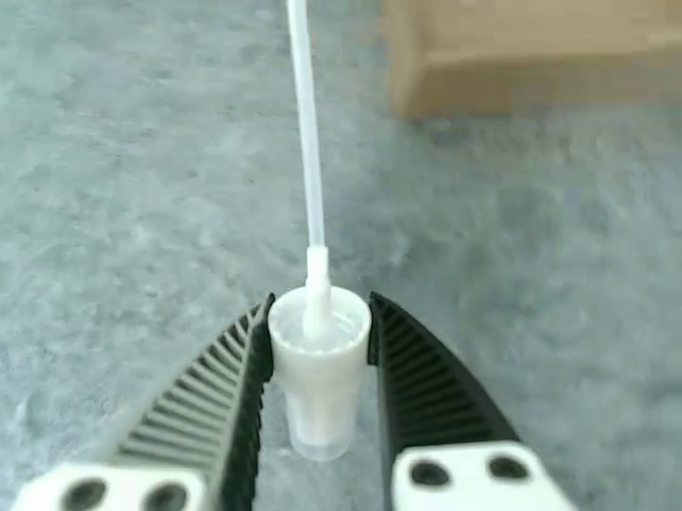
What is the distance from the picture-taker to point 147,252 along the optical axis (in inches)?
7.69

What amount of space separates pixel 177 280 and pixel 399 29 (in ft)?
0.43

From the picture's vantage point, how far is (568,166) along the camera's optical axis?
19.4 centimetres

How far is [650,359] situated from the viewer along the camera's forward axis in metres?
0.19

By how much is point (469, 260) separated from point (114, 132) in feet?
0.51

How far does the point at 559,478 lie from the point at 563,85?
0.511 feet

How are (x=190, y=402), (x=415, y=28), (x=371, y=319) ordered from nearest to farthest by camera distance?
(x=190, y=402), (x=371, y=319), (x=415, y=28)

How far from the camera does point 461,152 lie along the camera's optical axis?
0.641 ft

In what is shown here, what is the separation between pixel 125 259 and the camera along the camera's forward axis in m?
0.20

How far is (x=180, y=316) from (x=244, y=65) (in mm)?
106

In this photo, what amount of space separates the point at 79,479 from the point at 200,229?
0.435 ft

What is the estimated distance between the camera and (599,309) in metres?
0.19

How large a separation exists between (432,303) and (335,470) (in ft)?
0.25

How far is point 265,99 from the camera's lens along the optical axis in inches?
7.81

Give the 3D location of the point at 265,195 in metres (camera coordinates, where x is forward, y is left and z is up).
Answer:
(0.196, 0.030, 0.026)

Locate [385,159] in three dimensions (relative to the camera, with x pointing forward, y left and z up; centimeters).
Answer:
(19.6, -1.9, 4.1)

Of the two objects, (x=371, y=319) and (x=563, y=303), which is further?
(x=563, y=303)

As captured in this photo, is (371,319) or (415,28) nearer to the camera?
(371,319)

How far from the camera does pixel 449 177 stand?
195 mm

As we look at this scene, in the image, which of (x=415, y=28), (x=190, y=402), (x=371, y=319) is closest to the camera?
(x=190, y=402)

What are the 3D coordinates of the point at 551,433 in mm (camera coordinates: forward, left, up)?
(189, -83, -68)

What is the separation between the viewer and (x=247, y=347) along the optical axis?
0.361ft
